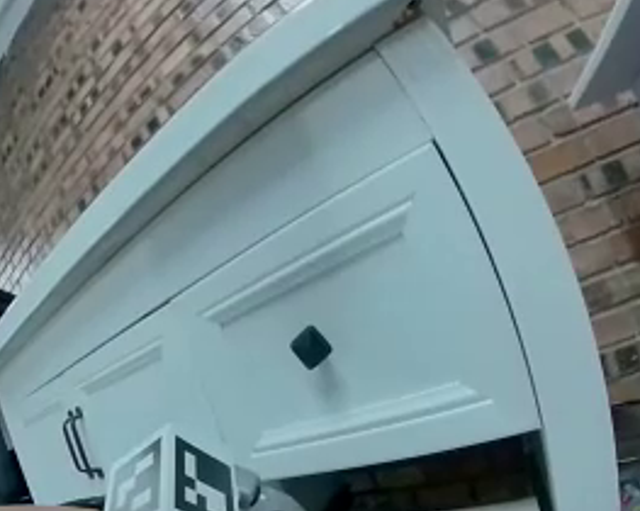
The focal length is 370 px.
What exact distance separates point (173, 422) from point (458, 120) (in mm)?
401

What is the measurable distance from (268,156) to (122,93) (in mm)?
1000

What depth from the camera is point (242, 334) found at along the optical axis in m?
0.344

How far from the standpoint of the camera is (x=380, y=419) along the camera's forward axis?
291 millimetres

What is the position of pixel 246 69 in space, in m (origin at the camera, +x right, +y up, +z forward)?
(-0.052, 0.159, 0.316)

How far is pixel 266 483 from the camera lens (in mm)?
348

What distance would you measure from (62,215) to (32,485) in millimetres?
1010

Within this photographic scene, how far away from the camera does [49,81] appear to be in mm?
1244

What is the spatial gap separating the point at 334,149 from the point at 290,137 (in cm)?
4.2

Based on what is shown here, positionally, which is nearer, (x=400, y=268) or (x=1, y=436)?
(x=400, y=268)

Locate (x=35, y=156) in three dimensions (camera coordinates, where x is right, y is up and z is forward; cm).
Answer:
(-110.7, 50.0, 127.9)

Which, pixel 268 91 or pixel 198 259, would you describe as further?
pixel 198 259

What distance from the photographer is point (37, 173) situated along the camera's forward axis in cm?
126.5

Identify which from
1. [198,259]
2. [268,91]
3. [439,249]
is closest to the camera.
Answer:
[439,249]

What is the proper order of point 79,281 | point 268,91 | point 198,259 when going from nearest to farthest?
point 268,91
point 198,259
point 79,281

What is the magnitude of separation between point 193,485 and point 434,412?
193 mm

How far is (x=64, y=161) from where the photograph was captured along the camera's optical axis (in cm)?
118.4

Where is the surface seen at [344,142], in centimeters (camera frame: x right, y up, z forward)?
(2.1, 9.1, 32.1)

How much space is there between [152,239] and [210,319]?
12.3cm

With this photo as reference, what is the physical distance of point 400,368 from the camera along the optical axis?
29.3 centimetres

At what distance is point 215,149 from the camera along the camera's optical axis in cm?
35.1

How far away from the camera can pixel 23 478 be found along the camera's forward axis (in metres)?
0.615

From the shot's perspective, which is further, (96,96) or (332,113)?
(96,96)
